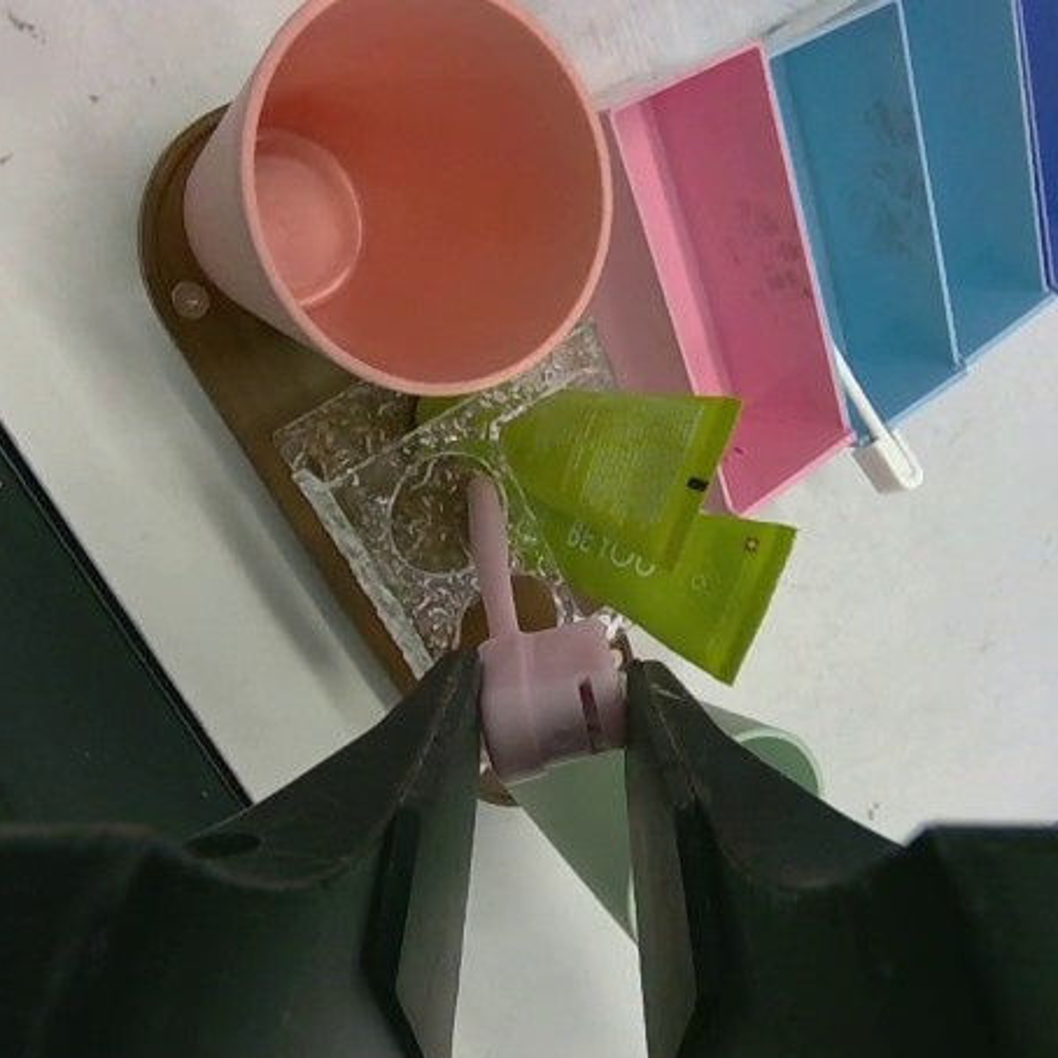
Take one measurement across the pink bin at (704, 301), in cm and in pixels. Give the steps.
Physical size ≈ 17.7 cm
Opposite edges: (658, 92), (752, 505)
Size in pixels = √((752 − 658)² + (505 − 92)²) = 424 px
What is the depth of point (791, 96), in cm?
42.5
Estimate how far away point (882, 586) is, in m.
0.56
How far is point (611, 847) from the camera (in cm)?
29.2
